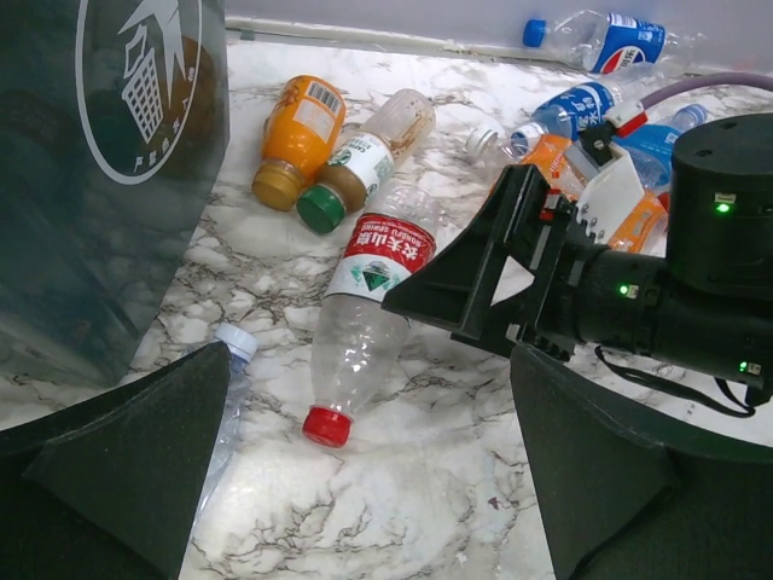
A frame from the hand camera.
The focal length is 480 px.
Q: fingertips—the orange juice bottle @ 304,123 distance?
Options: 20.0 inches | 51.8 inches | 12.4 inches | 32.2 inches
A: 12.4 inches
Q: From fingertips to the gold cap, what's the distance?
Options: 11.3 inches | 3.8 inches | 6.6 inches
A: 11.3 inches
